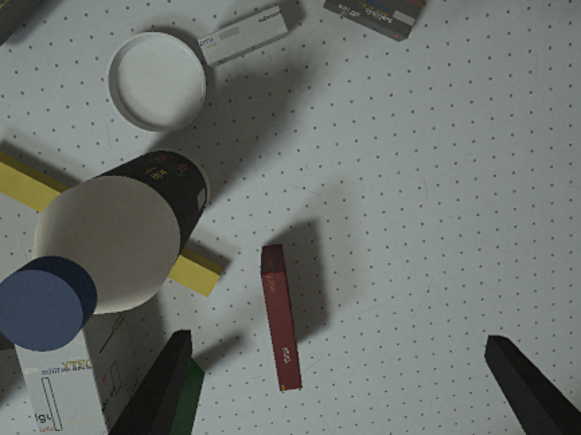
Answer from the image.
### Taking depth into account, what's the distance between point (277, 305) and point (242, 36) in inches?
7 in

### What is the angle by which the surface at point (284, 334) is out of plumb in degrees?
90 degrees

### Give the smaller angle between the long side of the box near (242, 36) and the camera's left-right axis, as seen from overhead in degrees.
21 degrees

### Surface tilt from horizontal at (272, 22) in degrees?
0 degrees

